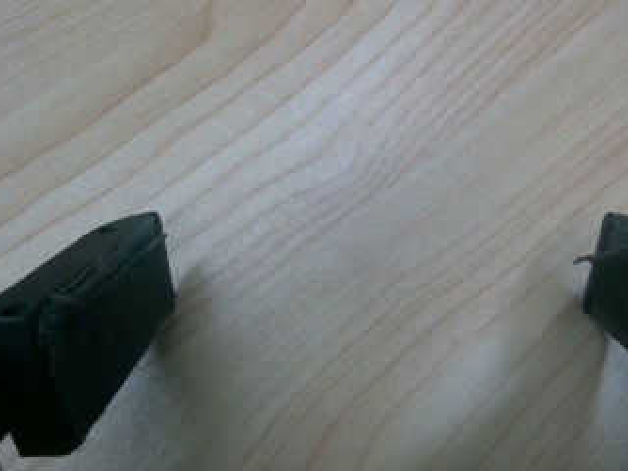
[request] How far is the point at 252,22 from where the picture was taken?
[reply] Depth: 0.133m.
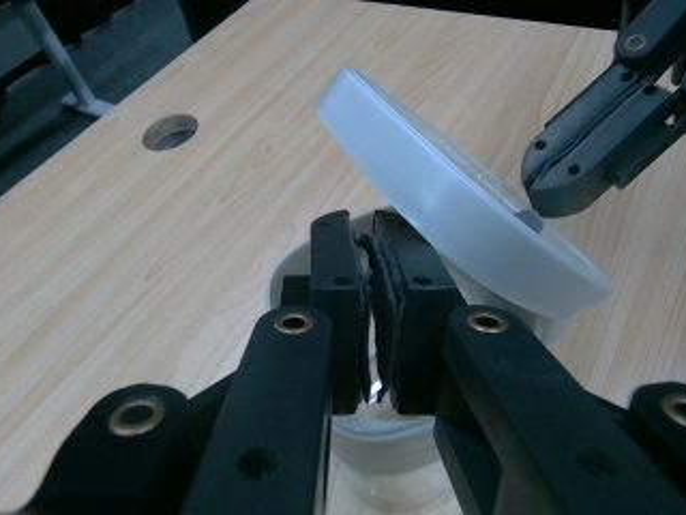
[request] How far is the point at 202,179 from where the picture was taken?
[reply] Depth: 0.354m.
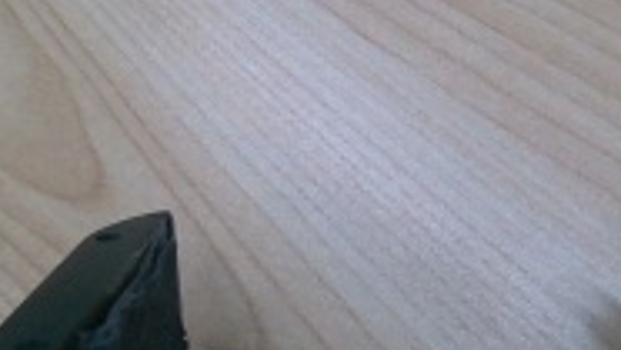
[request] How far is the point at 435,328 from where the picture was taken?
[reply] Depth: 0.106m.
